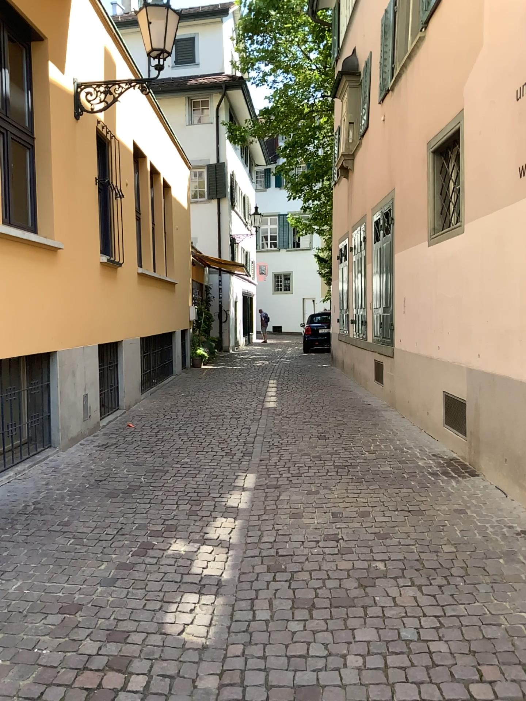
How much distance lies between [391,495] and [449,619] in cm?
173

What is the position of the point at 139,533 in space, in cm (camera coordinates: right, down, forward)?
(-81, 122, 383)

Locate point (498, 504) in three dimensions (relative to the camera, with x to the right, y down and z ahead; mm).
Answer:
(1700, 1127, 4238)

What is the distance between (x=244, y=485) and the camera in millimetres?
4879

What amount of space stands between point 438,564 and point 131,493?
95.3 inches

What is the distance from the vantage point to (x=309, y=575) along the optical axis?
3248 millimetres

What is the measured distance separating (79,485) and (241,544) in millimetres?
1720

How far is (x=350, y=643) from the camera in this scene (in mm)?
2580

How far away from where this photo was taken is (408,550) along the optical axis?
3.49 m

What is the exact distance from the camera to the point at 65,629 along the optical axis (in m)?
2.70

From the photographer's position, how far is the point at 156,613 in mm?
2854

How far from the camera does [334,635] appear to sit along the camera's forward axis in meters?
2.65

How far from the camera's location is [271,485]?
486 centimetres

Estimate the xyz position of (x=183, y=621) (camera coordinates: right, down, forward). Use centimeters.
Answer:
(-38, 130, 279)

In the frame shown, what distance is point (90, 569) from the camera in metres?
3.30
